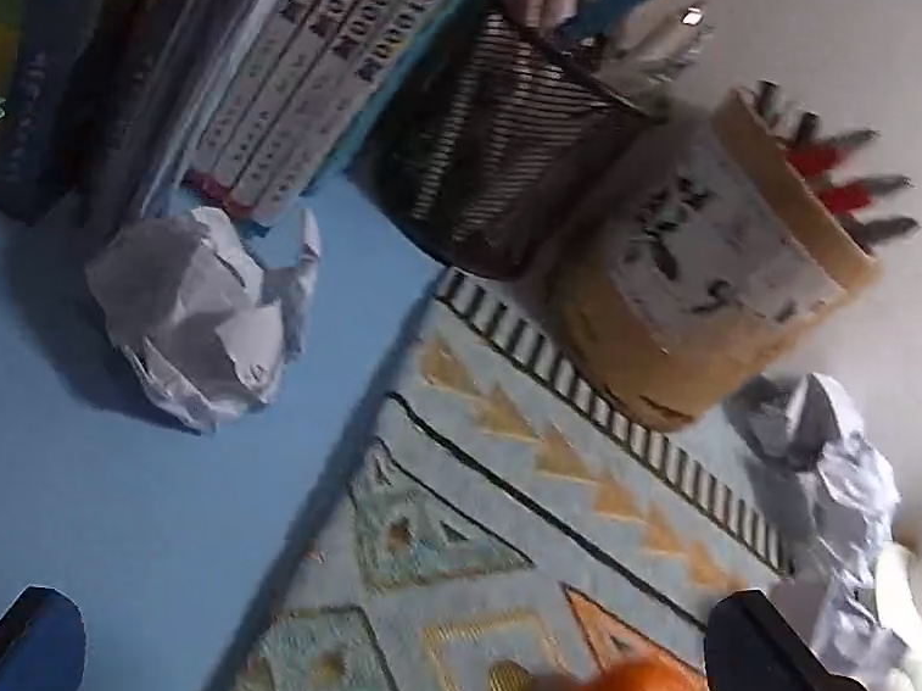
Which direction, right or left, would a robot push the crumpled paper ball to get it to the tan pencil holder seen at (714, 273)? right
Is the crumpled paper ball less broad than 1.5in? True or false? false
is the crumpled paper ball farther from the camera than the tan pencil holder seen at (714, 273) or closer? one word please closer
